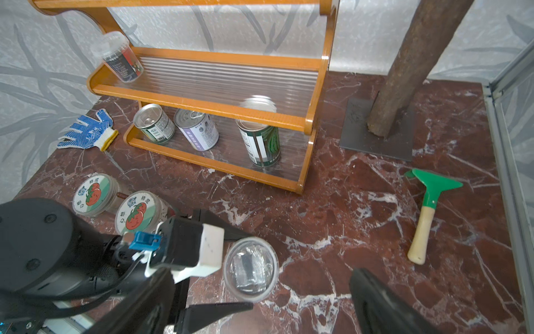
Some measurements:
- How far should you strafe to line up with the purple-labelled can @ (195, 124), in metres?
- 0.144 metres to the left
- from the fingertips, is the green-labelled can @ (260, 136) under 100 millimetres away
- No
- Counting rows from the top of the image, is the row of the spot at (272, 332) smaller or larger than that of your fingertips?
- Larger
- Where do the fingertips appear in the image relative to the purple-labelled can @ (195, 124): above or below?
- Below
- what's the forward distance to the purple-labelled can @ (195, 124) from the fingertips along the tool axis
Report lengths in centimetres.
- Approx. 33.6 centimetres
